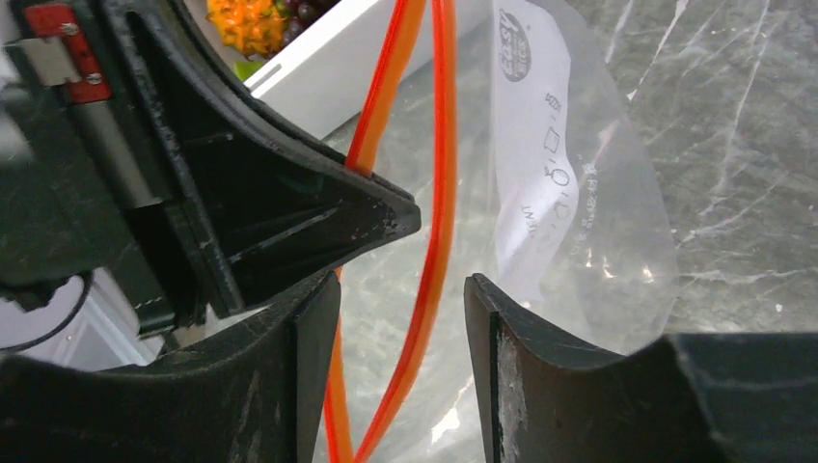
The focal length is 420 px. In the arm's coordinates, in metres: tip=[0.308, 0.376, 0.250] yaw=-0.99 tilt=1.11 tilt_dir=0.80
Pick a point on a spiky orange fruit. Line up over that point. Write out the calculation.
Spiky orange fruit: pixel (248, 21)
Going straight down, the gripper lands at: (518, 299)
Offset right in the image ~ -0.245 m
Offset up in the image ~ 0.281 m
Image right, in the arm's axes = (cos(yaw), sin(yaw)) = (cos(-0.99), sin(-0.99)) = (0.549, -0.836)
Image up, in the arm's axes = (-sin(yaw), cos(yaw)) = (0.836, 0.549)
Move = offset right * image right + offset up * image up = -0.245 * (0.549, -0.836) + 0.281 * (0.836, 0.549) = (0.100, 0.359) m
Goal = tip + move = (0.308, 0.376) + (0.100, 0.359) = (0.408, 0.735) m
Distance to move = sqrt(0.100**2 + 0.359**2) = 0.373 m
Lined up already (within 0.02 m)? 0.373 >= 0.02, so no
